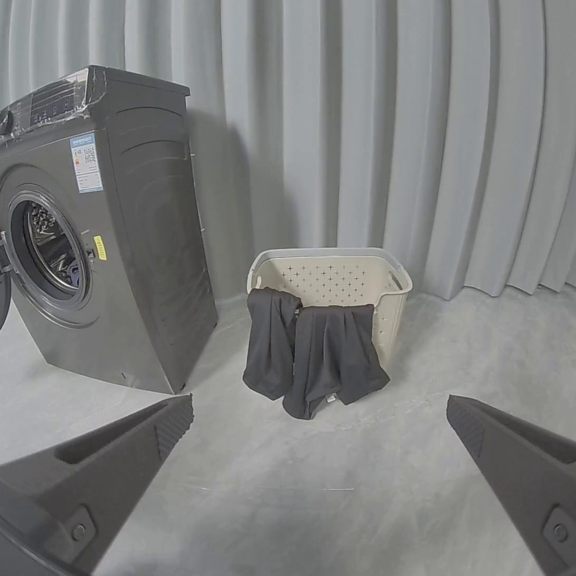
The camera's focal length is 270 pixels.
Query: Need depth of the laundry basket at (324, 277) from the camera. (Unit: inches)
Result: 32.4
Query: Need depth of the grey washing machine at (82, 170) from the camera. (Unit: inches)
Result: 16.4
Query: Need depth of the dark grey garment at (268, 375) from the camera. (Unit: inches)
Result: 21.5
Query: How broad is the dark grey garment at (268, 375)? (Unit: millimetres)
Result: 95
